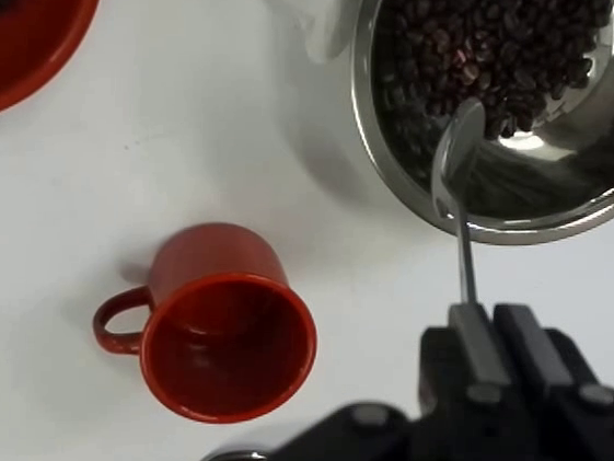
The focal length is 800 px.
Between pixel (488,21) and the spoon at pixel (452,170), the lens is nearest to the spoon at pixel (452,170).
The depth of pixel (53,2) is 40 cm.
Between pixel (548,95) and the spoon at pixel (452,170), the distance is 18 cm.
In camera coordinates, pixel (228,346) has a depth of 48 cm.
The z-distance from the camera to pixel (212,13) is 42 cm.
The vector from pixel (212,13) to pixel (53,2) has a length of 8 cm.
